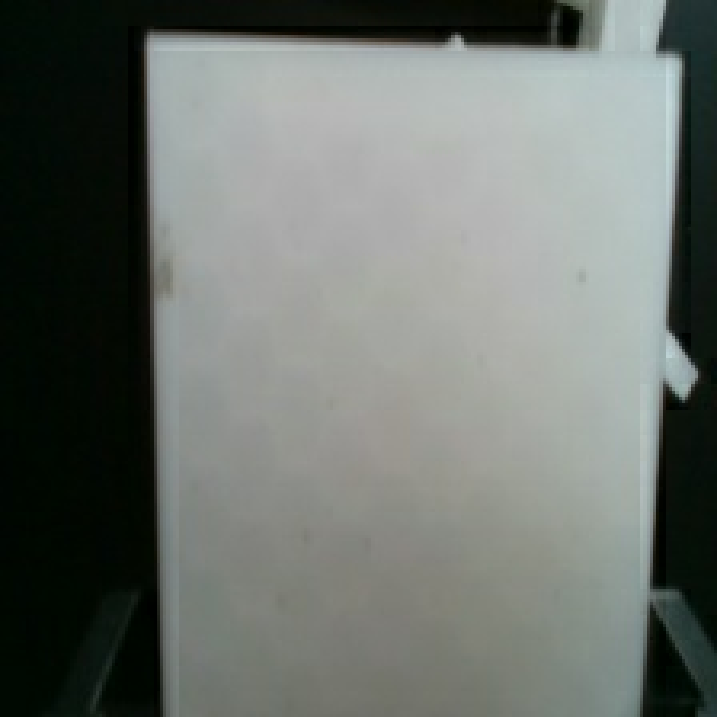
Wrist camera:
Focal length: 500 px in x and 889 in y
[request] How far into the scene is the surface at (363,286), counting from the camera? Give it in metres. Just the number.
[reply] 0.064
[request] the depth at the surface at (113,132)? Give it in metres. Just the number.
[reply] 0.234
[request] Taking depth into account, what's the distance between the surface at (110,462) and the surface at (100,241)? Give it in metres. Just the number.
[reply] 0.062
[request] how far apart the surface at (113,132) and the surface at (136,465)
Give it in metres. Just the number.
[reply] 0.091
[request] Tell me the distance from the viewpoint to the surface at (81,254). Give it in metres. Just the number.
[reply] 0.242
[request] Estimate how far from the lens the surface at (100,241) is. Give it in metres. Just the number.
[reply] 0.241
